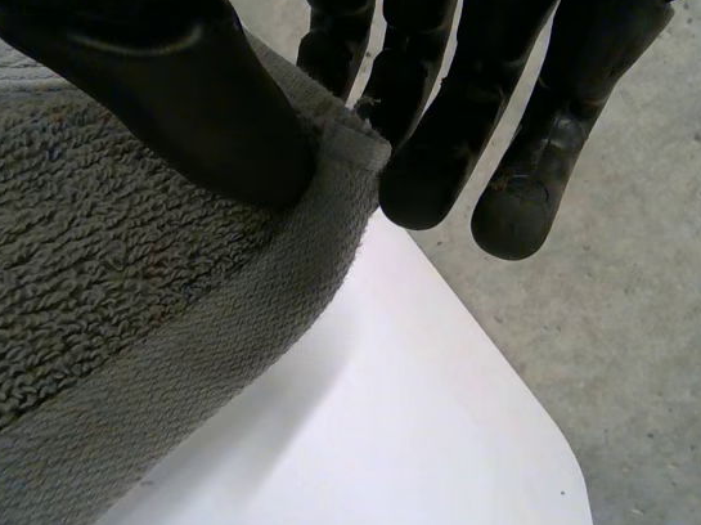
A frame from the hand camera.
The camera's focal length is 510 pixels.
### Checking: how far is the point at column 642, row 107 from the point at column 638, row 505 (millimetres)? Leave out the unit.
413

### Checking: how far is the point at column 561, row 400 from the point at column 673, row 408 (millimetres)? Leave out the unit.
105

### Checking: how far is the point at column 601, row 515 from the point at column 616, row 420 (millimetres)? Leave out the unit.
115

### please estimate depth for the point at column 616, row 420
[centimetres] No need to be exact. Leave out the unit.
53

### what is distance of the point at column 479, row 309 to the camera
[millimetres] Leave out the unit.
550

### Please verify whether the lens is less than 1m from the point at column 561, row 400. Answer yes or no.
yes

